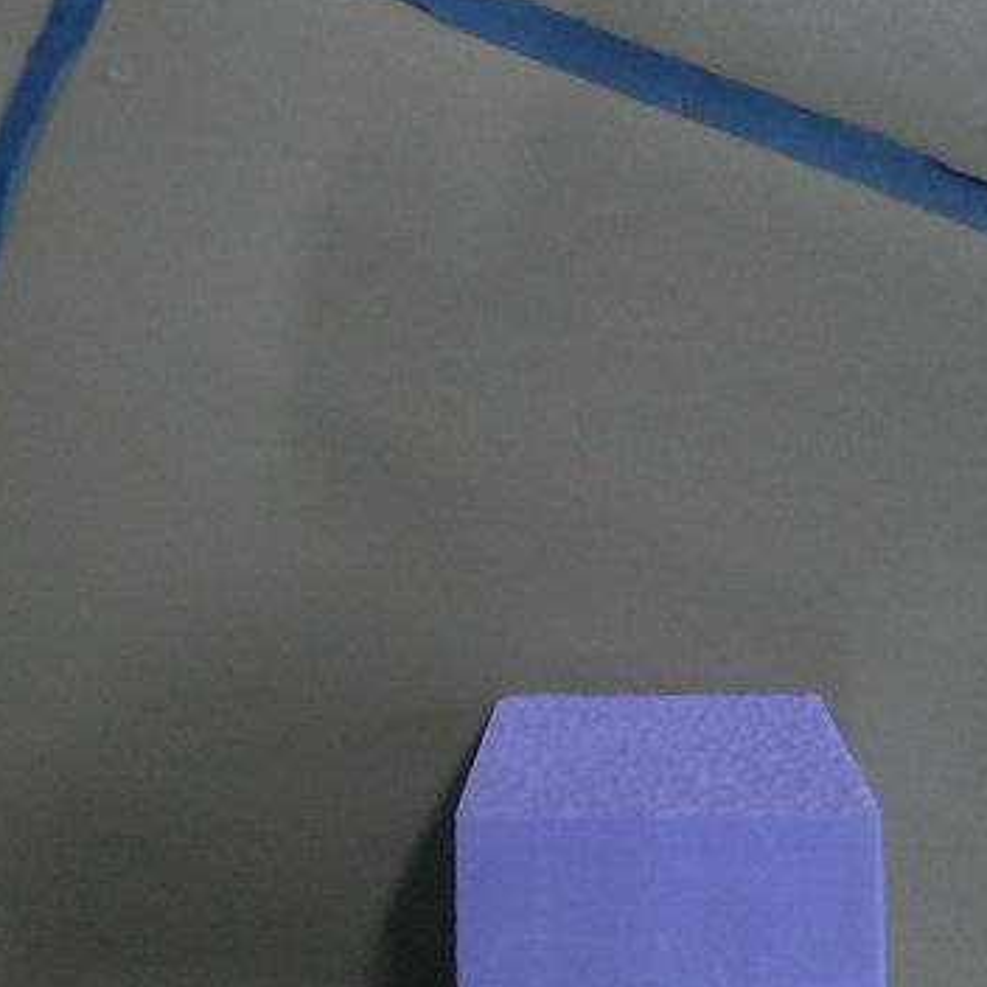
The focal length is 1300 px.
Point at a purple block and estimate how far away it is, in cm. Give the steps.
Pixel: (665, 851)
Endpoints: (458, 856), (879, 856)
Apparent span = 879 - 458 = 421 px
Physical span ≈ 5.9 cm
Depth = focal length · physical span / apparent span = 1300 · 5.9 / 421 = 18.2 cm
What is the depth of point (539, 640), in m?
0.242
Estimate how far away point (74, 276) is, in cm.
24.3
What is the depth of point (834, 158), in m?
0.242
